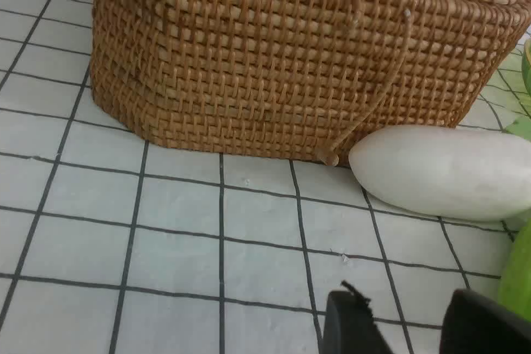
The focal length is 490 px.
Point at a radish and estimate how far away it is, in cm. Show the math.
Location: (449, 171)
Endpoints: (443, 216), (454, 128)
Size in the image = sqrt((454 - 443)^2 + (216 - 128)^2) = 89 px
True size ≈ 5.6 cm
Distance from the camera = focal length * true size / size in the image = 490 * 5.6 / 89 = 30.8 cm
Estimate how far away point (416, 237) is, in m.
0.309
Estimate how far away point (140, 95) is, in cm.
29.7
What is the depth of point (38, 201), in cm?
26.5
